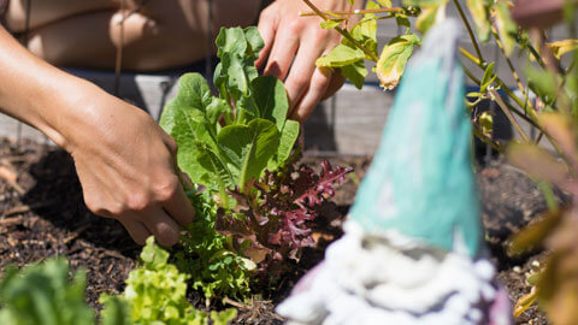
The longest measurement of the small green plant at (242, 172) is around 260 millimeters.
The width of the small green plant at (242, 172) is 164 millimeters.
